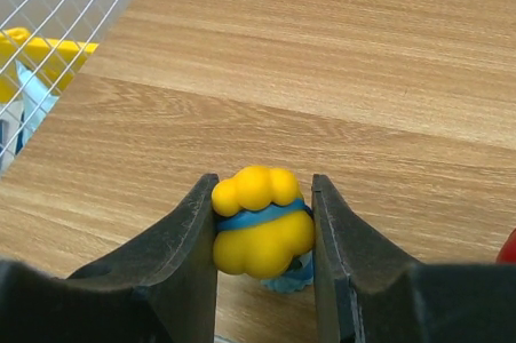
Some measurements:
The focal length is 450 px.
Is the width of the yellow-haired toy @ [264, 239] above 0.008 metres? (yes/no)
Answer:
yes
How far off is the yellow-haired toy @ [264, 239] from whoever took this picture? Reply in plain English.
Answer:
The range from the camera to the yellow-haired toy @ [264, 239] is 110 millimetres.
